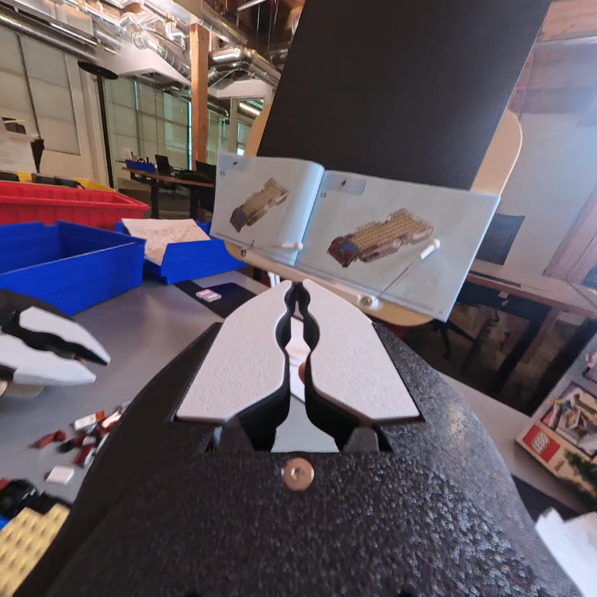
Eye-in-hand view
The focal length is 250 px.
[request] hey which is further back, the surface at [502, 121] or the surface at [136, 7]
Options: the surface at [502, 121] | the surface at [136, 7]
[reply] the surface at [136, 7]
[request] is the open instruction booklet at [355, 226] further away than 660 mm from cam
Options: Yes | No
[reply] No
[request] When you look at this photo, can you tell me which of the two, the surface at [588, 285] or the surface at [568, 410], is positioned farther away from the camera that took it?
Options: the surface at [568, 410] | the surface at [588, 285]
[reply] the surface at [588, 285]
